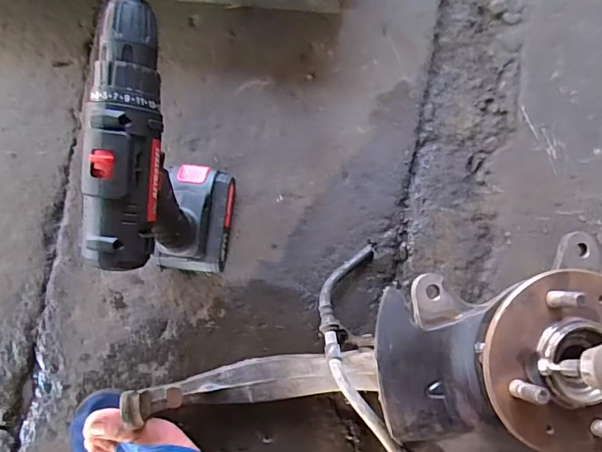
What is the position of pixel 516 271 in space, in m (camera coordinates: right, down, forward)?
(0.214, 0.046, 0.488)

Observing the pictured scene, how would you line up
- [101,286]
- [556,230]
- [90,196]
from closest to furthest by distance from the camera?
[90,196] < [556,230] < [101,286]

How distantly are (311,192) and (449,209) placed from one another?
0.143 meters

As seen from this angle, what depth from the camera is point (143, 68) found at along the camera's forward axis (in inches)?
13.32

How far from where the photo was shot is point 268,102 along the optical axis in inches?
21.35

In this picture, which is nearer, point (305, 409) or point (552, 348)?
point (552, 348)

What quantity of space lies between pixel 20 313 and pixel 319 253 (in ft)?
1.121

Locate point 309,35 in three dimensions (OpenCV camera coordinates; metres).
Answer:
(0.010, -0.200, 0.545)

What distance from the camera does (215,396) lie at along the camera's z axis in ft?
1.591

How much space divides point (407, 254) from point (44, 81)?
1.456 feet

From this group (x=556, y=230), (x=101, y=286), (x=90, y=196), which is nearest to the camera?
(x=90, y=196)

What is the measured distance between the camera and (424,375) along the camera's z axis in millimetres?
381

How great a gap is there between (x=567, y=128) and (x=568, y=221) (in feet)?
0.299

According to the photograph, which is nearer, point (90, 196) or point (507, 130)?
point (90, 196)

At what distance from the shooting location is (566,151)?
0.492 m

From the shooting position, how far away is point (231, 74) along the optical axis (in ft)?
1.807

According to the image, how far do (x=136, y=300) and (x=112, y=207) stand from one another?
228 mm

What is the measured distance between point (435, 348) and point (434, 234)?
153mm

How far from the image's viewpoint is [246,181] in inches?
21.07

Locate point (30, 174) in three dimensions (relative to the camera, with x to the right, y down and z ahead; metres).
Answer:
(-0.302, -0.056, 0.563)

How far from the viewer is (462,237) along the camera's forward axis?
1.647ft

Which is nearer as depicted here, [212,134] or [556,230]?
[556,230]

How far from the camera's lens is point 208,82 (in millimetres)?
553
